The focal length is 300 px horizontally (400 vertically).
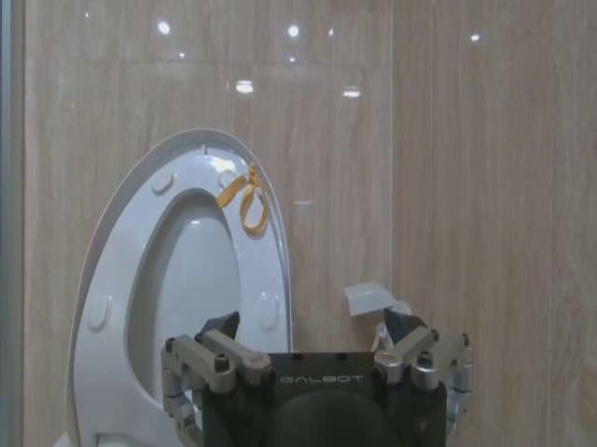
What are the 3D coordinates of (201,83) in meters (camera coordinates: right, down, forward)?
(-0.274, -0.307, 0.848)

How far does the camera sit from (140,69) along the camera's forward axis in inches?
33.30

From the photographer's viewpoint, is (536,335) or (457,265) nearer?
(536,335)

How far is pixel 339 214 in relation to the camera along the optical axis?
856 millimetres

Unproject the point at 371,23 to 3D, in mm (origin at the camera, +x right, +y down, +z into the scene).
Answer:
(204, -438, 857)

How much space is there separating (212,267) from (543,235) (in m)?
0.51

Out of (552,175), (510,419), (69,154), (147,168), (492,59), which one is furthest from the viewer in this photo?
(69,154)

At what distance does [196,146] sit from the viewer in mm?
623

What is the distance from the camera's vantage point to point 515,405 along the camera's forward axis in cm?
37.3

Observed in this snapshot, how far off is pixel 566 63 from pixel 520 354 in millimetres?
251

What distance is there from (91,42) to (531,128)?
1031 millimetres

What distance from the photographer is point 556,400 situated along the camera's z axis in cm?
31.7

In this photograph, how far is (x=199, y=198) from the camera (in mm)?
589

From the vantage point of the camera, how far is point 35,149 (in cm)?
84.4

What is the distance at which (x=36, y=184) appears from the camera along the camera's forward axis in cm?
84.2

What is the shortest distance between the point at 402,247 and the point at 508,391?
40.9cm

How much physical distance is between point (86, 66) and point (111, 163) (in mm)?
215

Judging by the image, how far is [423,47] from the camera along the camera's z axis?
66.5cm

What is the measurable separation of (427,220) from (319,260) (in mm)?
318

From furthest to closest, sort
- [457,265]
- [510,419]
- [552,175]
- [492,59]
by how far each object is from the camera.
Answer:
[457,265] → [492,59] → [510,419] → [552,175]

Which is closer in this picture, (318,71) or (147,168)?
(147,168)

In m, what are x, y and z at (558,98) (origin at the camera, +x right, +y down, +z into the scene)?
(0.280, -0.107, 0.326)

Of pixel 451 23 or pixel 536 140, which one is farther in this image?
pixel 451 23
